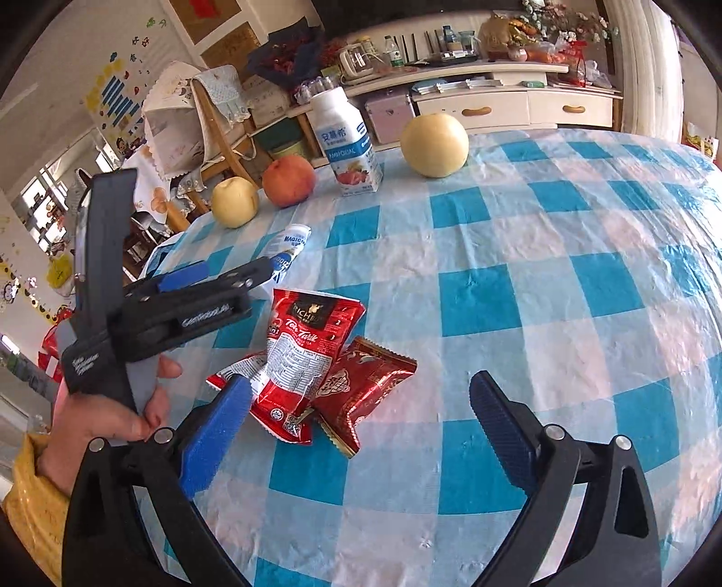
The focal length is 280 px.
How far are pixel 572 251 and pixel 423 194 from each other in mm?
169

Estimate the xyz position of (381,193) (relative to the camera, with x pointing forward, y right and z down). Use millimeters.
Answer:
(316, 22, -126)

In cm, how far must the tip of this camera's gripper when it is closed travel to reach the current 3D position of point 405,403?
5.0

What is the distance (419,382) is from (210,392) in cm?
18.8

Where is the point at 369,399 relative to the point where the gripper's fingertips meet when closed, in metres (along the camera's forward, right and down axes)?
(0.020, 0.003, 0.020)

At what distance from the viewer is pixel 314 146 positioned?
1.349m

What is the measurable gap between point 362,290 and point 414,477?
150mm

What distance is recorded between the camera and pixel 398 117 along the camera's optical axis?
1102 mm

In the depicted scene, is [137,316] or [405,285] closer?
[137,316]

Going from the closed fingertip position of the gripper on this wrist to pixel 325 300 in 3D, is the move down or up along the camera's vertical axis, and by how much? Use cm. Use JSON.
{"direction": "up", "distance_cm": 3.6}

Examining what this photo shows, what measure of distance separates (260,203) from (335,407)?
1.299 ft

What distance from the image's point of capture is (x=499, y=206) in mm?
235

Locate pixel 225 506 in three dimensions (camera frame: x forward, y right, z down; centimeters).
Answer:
(14.6, -10.3, 15.5)

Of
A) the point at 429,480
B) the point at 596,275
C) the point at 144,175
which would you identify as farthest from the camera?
the point at 144,175

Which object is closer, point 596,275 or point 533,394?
point 533,394

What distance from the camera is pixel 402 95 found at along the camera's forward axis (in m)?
1.029

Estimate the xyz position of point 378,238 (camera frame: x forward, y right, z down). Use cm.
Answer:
(26.5, 1.5, -5.8)

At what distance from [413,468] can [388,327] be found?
0.101 metres

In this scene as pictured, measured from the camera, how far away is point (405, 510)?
120mm

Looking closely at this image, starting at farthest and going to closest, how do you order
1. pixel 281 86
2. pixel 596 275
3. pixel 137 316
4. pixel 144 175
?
pixel 281 86 → pixel 144 175 → pixel 596 275 → pixel 137 316

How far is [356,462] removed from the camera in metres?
0.148

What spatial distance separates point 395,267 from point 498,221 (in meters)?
0.106

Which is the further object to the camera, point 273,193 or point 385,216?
point 273,193

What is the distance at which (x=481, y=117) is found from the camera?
102.7cm

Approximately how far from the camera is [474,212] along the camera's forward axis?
0.243 metres

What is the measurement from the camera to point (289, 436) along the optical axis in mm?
156

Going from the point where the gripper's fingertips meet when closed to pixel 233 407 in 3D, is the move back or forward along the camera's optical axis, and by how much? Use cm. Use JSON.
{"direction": "back", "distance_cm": 3.7}
